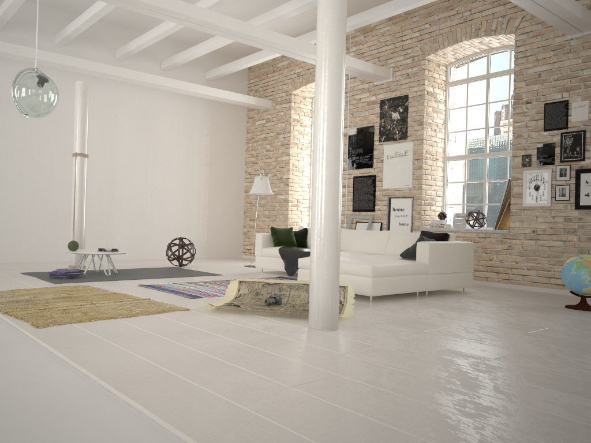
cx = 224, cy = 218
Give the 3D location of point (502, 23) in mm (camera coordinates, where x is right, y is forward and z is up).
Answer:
(4148, 7666, 2906)

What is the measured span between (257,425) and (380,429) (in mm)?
509

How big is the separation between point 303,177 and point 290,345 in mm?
8249

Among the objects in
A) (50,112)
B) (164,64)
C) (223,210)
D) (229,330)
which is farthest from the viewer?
(223,210)

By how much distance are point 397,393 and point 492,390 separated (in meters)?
0.53

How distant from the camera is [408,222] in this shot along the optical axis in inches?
348

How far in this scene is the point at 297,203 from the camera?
11.4 meters

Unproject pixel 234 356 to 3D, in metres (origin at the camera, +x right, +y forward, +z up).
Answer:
(0.06, 3.22, -0.86)

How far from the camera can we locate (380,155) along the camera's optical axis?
30.7ft

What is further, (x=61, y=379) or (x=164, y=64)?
(x=164, y=64)

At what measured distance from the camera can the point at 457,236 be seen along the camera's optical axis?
26.8 feet

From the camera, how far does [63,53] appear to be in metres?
9.82

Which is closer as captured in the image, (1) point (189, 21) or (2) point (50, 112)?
(2) point (50, 112)

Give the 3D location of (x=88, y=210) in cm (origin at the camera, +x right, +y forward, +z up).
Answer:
(-269, 1015, 16)

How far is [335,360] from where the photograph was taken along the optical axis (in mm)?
3204

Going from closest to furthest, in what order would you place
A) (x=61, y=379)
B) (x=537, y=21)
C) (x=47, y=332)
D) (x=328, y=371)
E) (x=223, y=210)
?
(x=61, y=379), (x=328, y=371), (x=47, y=332), (x=537, y=21), (x=223, y=210)

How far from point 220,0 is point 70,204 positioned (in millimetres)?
4764

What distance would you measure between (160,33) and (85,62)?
144 cm

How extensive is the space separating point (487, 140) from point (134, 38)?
7.04 meters

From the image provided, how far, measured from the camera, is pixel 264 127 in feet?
39.3

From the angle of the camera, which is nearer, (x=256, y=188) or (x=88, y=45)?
(x=256, y=188)

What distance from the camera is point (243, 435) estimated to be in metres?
2.02

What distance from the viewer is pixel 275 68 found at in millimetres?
11723
